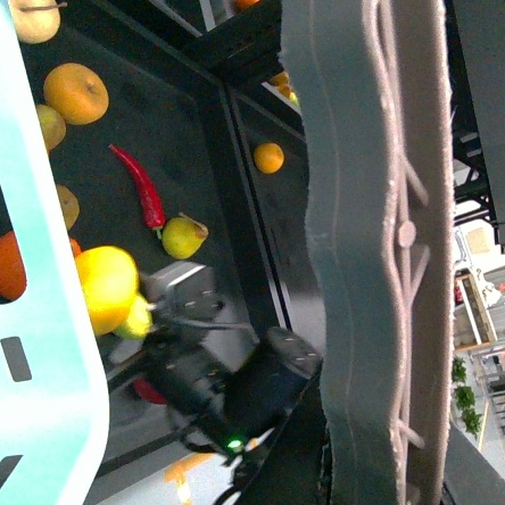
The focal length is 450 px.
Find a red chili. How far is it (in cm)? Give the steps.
Pixel: (141, 188)
Endpoints: (123, 149), (160, 227)
Apparent span = sqrt((160 - 123)^2 + (227 - 149)^2) = 86 px
Physical span: about 13.9 cm
Distance from the camera = focal length * physical span / apparent span = 450 * 13.9 / 86 = 72.7 cm
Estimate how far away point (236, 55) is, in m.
0.964
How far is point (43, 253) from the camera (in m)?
0.211
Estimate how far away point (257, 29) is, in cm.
92.0
